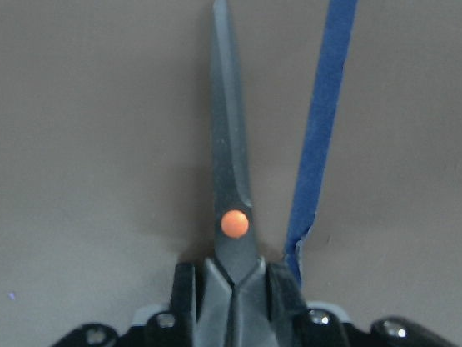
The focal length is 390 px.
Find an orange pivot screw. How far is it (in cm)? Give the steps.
Location: (235, 222)
Endpoints: (234, 209), (234, 238)
Size in the image = 238 - 209 = 29 px
Real size: about 1.0 cm
Distance = focal length * real size / size in the image = 390 * 1.0 / 29 = 13.4 cm
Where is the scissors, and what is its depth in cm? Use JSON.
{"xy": [247, 303], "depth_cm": 14.3}
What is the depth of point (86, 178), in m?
0.146
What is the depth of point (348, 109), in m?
0.143
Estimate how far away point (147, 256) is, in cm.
15.2
